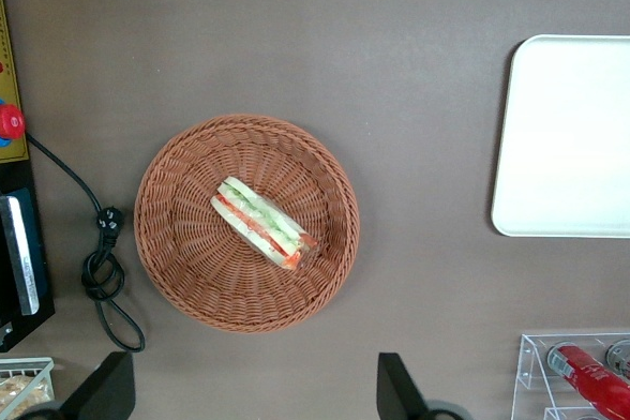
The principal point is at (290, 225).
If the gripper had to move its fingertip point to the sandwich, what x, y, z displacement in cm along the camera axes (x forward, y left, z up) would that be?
(33.0, 2.0, 5.7)

